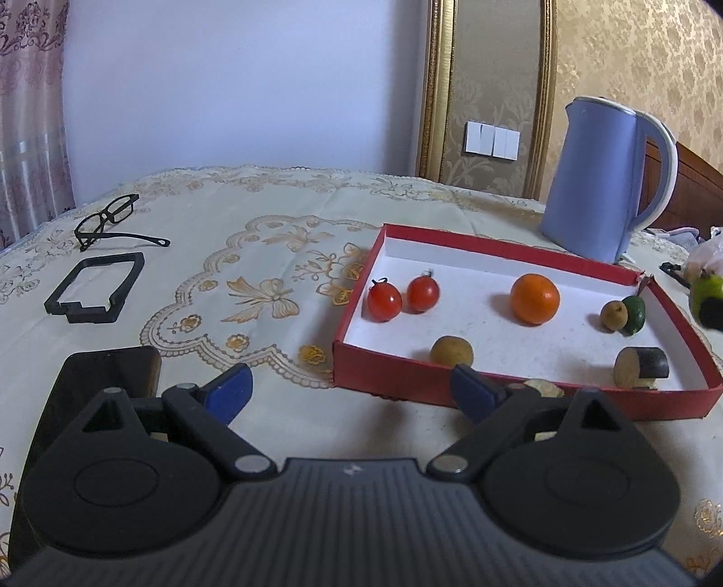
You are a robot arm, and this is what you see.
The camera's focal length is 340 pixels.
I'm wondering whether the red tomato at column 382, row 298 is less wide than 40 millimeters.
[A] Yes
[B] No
[A]
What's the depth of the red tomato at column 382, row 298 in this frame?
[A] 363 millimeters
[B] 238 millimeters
[B]
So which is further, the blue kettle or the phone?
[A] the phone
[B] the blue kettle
[B]
